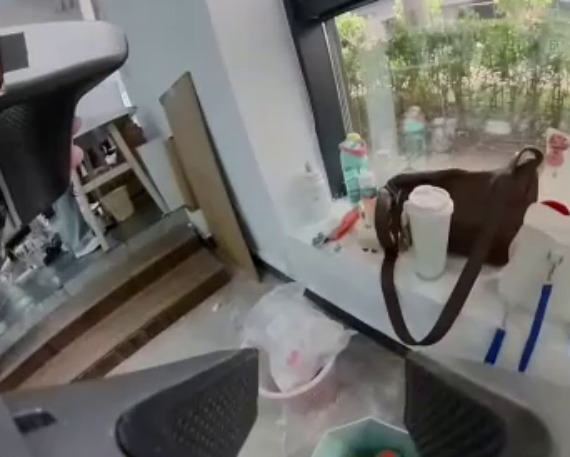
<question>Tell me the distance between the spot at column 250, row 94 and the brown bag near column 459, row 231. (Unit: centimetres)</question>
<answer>roughly 63.8 centimetres</answer>
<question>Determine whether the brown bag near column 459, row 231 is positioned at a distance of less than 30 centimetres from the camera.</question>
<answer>no</answer>
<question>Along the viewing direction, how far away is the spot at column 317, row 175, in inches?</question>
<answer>The spot at column 317, row 175 sits about 30.7 inches away.</answer>
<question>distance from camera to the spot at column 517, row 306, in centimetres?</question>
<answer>Roughly 31.8 centimetres.</answer>
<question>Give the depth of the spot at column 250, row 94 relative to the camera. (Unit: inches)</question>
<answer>Roughly 26.1 inches from the viewpoint.</answer>
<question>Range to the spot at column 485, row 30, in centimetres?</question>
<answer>Its depth is about 41.6 centimetres.</answer>
